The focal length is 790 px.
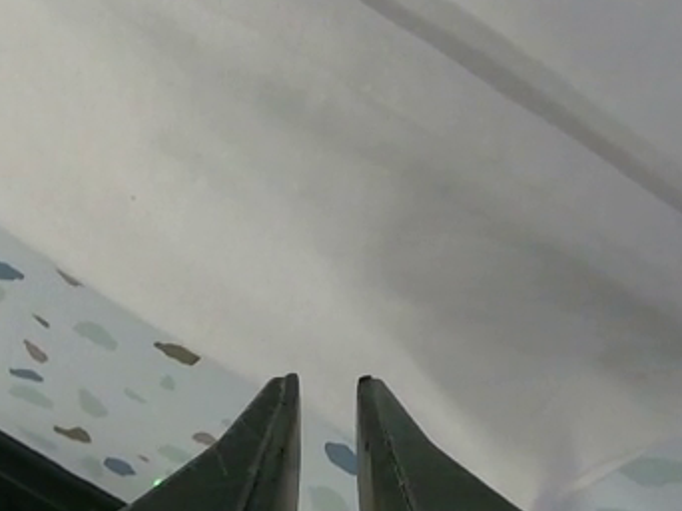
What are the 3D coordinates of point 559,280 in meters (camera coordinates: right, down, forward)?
(0.044, 0.005, 0.160)

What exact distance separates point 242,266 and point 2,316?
112 mm

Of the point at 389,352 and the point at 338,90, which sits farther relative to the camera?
the point at 389,352

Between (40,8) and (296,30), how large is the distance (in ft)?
0.193

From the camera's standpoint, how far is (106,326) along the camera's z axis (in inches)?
9.44

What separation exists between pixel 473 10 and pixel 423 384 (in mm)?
98

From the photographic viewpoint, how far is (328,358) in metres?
0.207

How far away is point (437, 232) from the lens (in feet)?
0.537

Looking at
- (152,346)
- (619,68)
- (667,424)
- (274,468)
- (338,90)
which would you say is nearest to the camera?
(274,468)

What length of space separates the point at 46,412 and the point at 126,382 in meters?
0.061

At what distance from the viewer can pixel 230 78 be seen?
158 millimetres

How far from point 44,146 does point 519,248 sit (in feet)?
0.385

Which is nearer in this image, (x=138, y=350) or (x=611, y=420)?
(x=611, y=420)

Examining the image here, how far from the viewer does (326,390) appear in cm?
21.7

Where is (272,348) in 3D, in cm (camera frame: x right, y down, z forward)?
(-1.9, 2.5, 21.4)

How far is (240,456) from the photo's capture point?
0.329 ft

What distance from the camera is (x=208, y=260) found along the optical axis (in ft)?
0.653

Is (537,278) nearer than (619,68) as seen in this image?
No

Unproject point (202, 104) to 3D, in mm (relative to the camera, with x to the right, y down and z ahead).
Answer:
(-29, -31, 165)

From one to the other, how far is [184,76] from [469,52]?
0.198ft

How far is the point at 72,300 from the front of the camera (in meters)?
0.238

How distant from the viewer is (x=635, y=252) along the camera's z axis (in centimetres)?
14.9

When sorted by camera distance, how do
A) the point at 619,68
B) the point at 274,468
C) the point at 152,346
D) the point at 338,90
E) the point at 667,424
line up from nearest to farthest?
the point at 274,468
the point at 619,68
the point at 338,90
the point at 667,424
the point at 152,346
